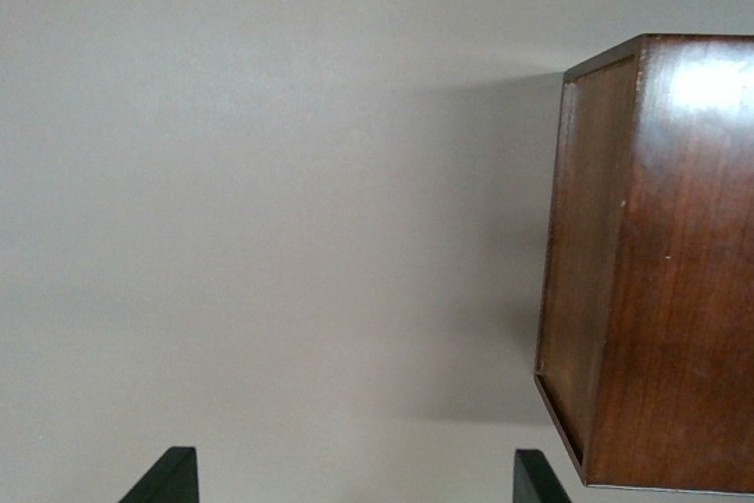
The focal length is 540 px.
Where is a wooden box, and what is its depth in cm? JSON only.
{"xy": [682, 364], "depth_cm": 40.6}
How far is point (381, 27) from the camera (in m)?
0.562
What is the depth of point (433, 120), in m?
0.580
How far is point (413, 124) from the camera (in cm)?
58.3
